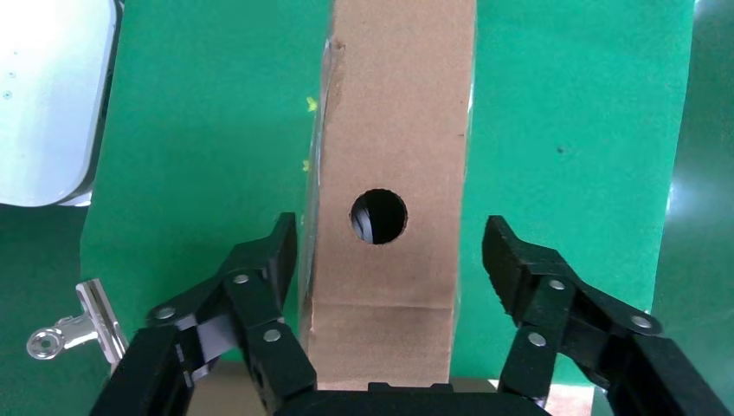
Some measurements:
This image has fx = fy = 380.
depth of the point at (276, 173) Around 41.0 cm.
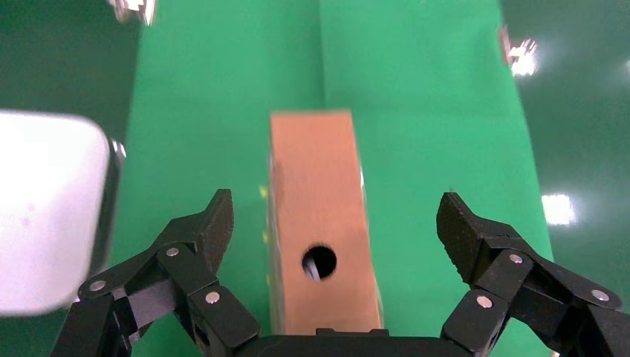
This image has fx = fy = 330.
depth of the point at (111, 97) Around 49.6 cm.
